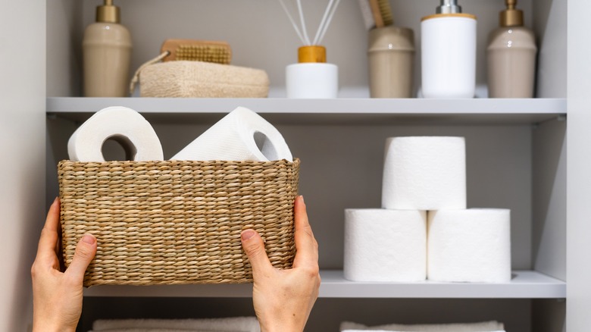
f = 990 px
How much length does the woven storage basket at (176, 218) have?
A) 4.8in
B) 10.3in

B)

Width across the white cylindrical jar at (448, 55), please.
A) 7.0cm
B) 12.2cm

A)

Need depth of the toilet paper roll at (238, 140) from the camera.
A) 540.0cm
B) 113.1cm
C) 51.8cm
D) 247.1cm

B)

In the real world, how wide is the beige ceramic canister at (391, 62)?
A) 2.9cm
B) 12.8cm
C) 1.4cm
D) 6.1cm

D)

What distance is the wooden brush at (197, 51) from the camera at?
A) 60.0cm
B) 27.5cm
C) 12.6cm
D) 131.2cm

D)

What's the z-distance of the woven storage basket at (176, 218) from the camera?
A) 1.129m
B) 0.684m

A)

